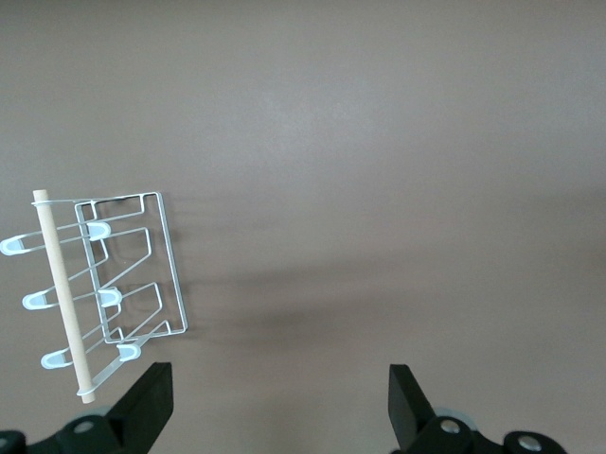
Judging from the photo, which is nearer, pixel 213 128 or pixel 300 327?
pixel 213 128

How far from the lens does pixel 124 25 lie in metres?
0.53

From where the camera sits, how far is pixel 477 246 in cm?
56.7

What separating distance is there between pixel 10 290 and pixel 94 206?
199mm

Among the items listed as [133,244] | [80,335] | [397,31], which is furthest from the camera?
[133,244]

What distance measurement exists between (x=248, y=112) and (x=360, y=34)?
196mm

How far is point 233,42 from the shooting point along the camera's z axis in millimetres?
528

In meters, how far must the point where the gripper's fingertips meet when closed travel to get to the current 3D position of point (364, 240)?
0.42

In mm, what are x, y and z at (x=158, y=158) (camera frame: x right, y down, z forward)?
(-222, -110, 551)

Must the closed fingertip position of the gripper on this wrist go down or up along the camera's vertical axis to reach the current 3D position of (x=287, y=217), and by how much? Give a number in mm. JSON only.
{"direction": "up", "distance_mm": 84}

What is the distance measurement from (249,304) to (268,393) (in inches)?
6.16

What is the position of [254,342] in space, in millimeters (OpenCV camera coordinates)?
(-83, 180, 590)

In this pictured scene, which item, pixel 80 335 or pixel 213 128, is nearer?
pixel 80 335

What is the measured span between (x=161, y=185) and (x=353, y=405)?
18.42 inches

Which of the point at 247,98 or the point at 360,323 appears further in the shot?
the point at 360,323

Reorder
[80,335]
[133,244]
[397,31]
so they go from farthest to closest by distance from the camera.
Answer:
[133,244], [397,31], [80,335]

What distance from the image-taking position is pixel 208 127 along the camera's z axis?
1.785 ft

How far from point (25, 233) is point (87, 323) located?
0.17 metres

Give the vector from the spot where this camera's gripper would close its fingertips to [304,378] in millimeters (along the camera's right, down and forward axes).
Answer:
(8, 179, 433)

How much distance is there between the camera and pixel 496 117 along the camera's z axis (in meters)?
0.54

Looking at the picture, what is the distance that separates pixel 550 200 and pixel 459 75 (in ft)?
0.77

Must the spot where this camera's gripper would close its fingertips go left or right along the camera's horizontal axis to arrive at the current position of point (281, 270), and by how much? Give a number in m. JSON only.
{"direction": "left", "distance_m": 0.028}

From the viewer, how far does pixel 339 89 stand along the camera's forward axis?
53.6 centimetres

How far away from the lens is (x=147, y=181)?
555mm

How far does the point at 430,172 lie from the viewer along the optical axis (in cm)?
55.2

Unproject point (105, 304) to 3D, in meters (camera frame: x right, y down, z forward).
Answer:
(-0.236, 0.086, 0.430)

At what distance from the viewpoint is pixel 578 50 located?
1.728 ft
